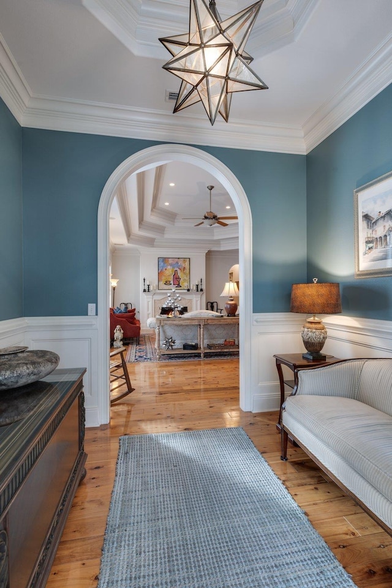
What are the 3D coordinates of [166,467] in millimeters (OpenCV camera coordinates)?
(-213, 1268, 2072)

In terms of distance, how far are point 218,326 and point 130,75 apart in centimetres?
431

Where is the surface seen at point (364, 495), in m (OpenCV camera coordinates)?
(0.79, 0.95, 1.33)

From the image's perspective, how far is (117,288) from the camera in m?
9.96

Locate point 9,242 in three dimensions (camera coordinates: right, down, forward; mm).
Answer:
(-1565, -434, 2373)

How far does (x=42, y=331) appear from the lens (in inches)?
106

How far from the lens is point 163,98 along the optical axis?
8.74 ft

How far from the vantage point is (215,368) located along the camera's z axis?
15.8 feet

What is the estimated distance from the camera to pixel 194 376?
14.2 feet

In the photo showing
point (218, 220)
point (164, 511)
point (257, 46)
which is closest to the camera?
point (164, 511)

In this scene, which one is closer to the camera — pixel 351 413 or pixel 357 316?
pixel 351 413

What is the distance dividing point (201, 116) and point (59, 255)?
1999 mm

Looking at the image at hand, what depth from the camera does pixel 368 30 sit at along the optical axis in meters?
1.96

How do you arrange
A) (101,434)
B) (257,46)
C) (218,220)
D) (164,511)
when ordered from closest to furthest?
(164,511) → (257,46) → (101,434) → (218,220)

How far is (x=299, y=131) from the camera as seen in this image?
3.18 metres

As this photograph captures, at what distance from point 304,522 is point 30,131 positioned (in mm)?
3712

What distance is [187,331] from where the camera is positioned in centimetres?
573

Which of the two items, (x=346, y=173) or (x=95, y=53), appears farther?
(x=346, y=173)

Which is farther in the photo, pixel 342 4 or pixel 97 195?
pixel 97 195

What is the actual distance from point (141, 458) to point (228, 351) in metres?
3.88

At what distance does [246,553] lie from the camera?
4.54 ft

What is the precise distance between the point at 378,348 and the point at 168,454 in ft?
6.15

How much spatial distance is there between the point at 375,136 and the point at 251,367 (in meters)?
2.37
